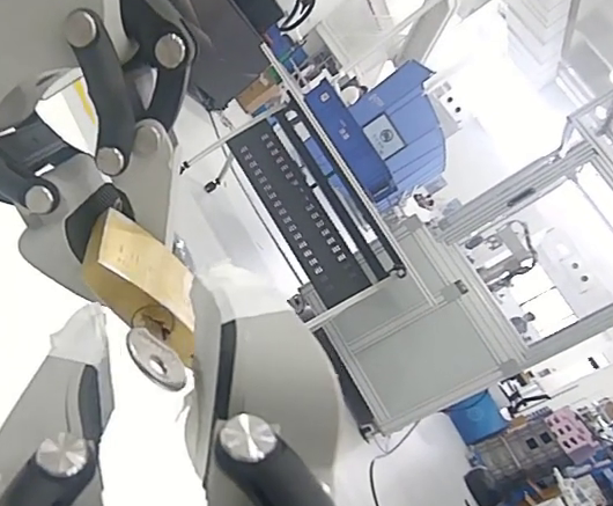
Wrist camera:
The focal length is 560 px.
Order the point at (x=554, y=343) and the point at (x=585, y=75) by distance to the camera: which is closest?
The point at (x=554, y=343)
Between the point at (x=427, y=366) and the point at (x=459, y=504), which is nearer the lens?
The point at (x=427, y=366)
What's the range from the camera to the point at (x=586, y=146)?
About 11.0 feet
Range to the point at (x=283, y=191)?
About 9.6 feet
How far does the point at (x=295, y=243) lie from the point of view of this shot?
About 9.4 feet
